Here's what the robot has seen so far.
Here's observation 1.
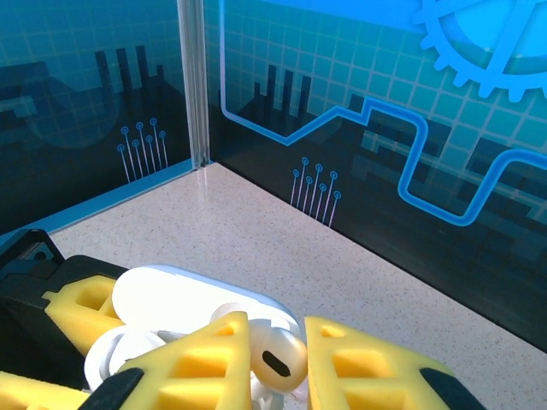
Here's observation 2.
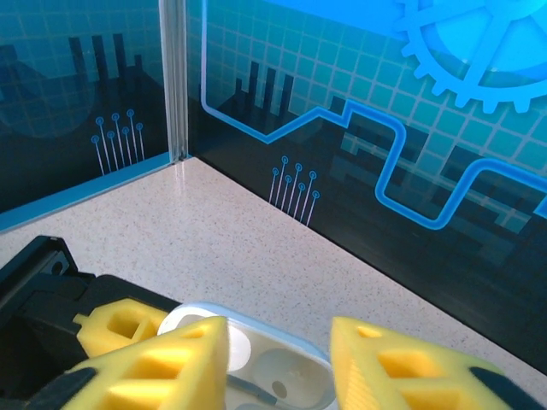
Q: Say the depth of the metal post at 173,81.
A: ~0.804 metres
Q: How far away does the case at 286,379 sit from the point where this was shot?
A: ~0.104 metres
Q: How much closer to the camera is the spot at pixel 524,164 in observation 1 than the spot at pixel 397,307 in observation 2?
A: 0.154 metres
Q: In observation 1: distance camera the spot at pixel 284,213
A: ~0.771 metres
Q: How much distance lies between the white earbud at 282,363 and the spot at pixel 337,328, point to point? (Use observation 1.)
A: ~0.016 metres
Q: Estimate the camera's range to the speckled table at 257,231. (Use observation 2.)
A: ~0.714 metres
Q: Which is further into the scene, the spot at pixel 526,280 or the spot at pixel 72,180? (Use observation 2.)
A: The spot at pixel 72,180
